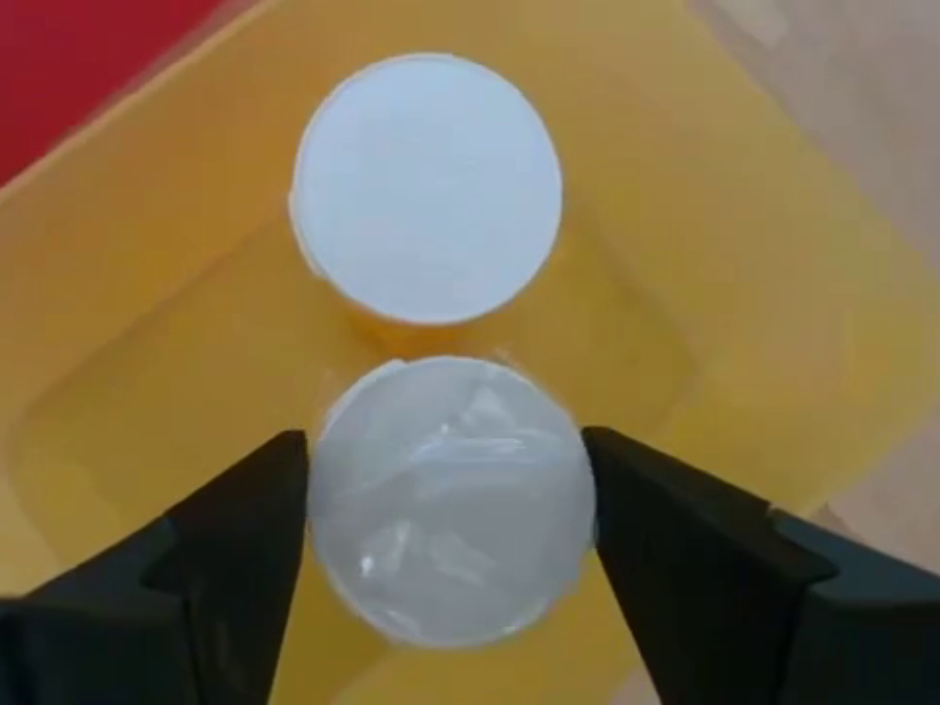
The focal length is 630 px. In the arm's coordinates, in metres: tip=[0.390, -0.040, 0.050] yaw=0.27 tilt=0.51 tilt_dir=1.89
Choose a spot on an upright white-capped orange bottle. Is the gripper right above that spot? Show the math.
Upright white-capped orange bottle: pixel (449, 492)
Spot straight below the gripper: (449, 462)
Error right in the picture ≈ -0.001 m
Error up in the picture ≈ -0.004 m
Picture right, in the arm's axes = (cos(yaw), sin(yaw)) = (cos(0.27), sin(0.27)) = (0.964, 0.267)
Picture up, in the arm's axes = (-sin(yaw), cos(yaw)) = (-0.267, 0.964)
Move = error right * picture right + error up * picture up = -0.001 * (0.964, 0.267) + (-0.004) * (-0.267, 0.964) = (0.000, -0.004) m
Goal = tip + move = (0.390, -0.040) + (0.000, -0.004) = (0.390, -0.044) m
Length of the move = sqrt(0.000^2 + (-0.004)^2) = 0.004 m
Lined up (within 0.02 m)? 0.004 < 0.02, so yes
